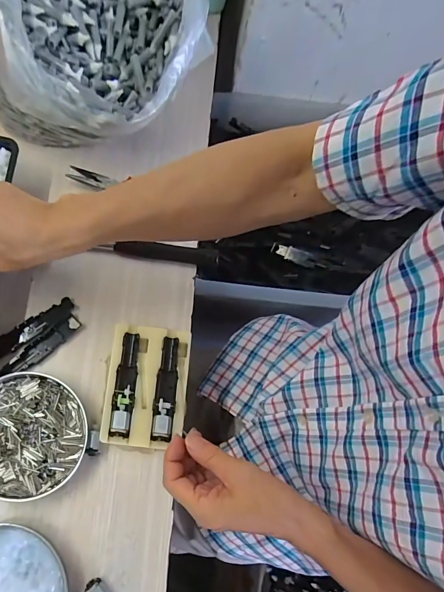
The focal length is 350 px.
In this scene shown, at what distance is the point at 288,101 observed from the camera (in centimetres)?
73.6

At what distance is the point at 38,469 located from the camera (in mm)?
301

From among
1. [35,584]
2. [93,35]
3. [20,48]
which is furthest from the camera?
[93,35]

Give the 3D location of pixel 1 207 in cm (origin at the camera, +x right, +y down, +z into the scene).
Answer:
(-20.6, -7.4, 31.7)

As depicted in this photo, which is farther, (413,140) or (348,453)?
(348,453)

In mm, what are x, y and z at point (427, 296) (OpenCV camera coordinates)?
(142, 12, 293)

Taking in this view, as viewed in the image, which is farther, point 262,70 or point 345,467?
point 262,70

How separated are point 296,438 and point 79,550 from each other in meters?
0.276

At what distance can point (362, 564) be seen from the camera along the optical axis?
252mm

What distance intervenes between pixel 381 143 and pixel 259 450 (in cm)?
33.8

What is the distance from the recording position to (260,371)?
1.653ft

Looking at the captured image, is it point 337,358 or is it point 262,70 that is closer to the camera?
point 337,358

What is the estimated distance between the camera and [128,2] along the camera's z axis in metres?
0.498

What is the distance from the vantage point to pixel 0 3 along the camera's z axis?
15.55 inches

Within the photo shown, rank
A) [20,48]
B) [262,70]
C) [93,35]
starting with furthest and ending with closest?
[262,70]
[93,35]
[20,48]

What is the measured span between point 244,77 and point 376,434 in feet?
1.967

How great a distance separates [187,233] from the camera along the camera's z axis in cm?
36.1

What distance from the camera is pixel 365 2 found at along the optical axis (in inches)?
25.23

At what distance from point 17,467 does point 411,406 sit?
37.1 cm

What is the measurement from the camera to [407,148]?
0.955 ft

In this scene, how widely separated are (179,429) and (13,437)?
18.1 cm

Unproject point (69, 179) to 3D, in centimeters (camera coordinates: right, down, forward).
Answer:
(-21.1, -14.1, 48.9)

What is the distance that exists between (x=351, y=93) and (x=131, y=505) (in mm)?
738
